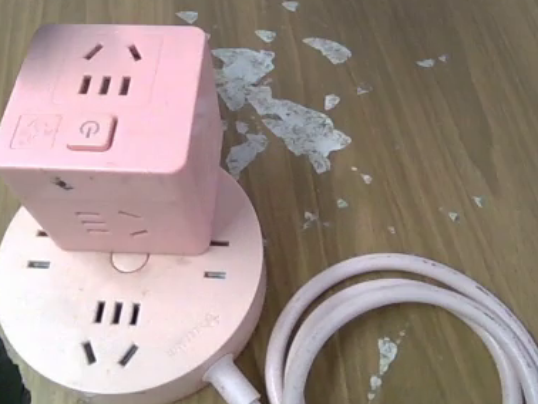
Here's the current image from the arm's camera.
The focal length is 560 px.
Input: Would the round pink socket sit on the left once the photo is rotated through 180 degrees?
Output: no
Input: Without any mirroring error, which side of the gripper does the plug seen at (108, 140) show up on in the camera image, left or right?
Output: left
